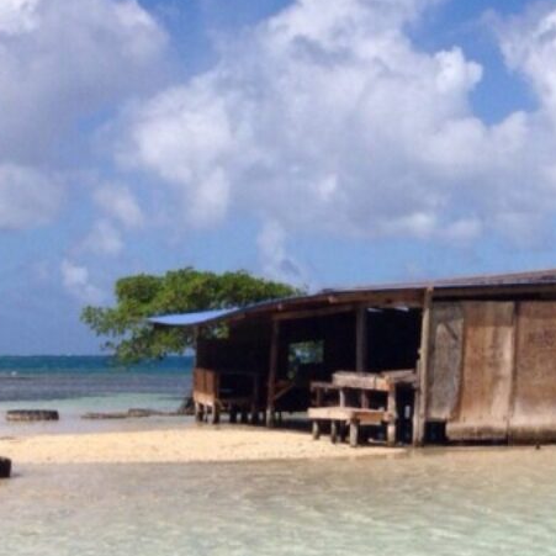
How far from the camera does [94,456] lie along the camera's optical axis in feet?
60.0

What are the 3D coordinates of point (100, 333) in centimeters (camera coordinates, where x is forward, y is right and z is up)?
(3046, -426, -136)

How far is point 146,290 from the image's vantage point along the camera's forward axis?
102 ft

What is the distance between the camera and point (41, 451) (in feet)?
62.7

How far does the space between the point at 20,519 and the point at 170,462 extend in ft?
19.4

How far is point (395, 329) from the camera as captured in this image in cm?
2590

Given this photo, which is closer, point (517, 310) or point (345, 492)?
point (345, 492)

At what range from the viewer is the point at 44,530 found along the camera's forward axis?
432 inches

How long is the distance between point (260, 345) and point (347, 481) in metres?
12.7

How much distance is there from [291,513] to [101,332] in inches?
748

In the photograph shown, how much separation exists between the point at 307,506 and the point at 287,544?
2.48m

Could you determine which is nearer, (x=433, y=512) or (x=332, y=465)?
(x=433, y=512)

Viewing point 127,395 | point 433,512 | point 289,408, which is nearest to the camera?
point 433,512

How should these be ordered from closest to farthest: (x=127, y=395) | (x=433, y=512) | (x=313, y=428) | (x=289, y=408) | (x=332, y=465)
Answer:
(x=433, y=512)
(x=332, y=465)
(x=313, y=428)
(x=289, y=408)
(x=127, y=395)

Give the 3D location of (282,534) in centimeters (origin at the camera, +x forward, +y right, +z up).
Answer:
(1058, 4, -219)

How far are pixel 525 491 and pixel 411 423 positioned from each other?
766cm

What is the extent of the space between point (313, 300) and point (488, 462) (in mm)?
4671

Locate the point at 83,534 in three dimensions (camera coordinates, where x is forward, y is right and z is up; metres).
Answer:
(10.73, -1.66, -2.20)

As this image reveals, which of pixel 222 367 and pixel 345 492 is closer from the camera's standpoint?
pixel 345 492

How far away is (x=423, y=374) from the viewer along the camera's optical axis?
19.3 metres

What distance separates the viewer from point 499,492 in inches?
530

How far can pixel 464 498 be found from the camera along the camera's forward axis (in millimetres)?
12988

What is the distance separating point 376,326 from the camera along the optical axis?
25732 millimetres
